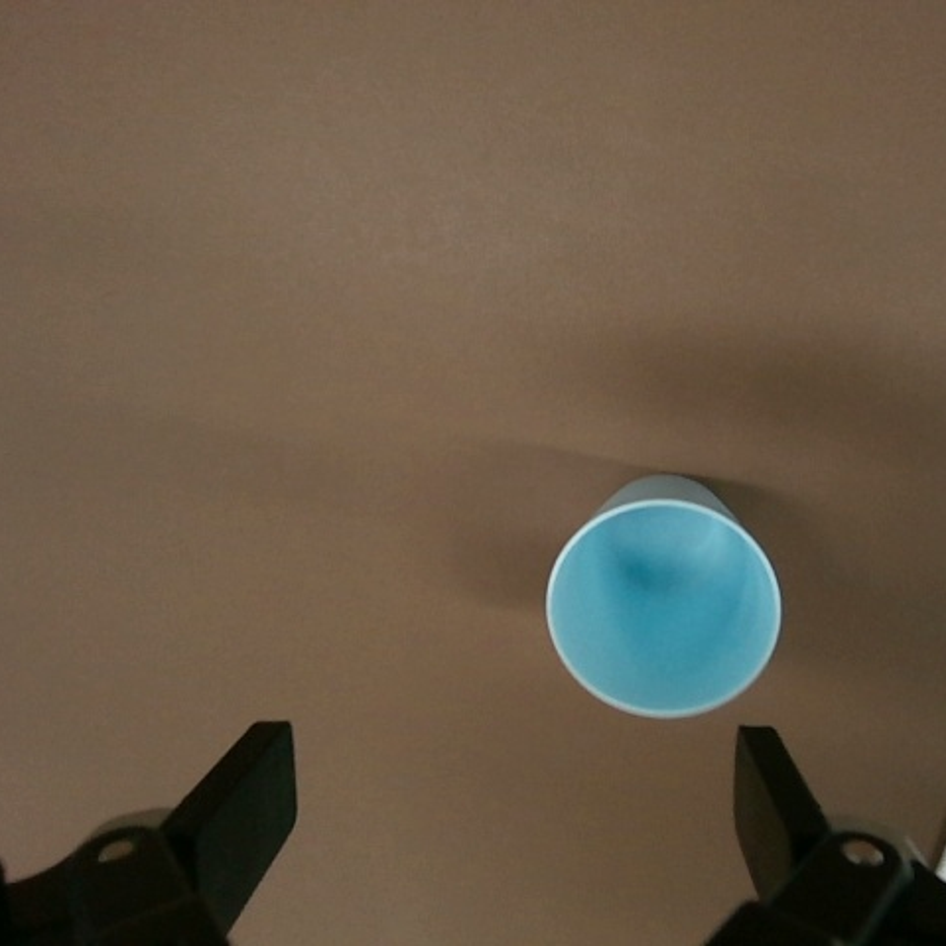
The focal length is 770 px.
Tell me whether the blue cup at (x=663, y=592) is left or right of the end effector.
right
find the forward offset of the blue cup at (x=663, y=592) from the fingertips along the approach axis
Round it.
17 cm
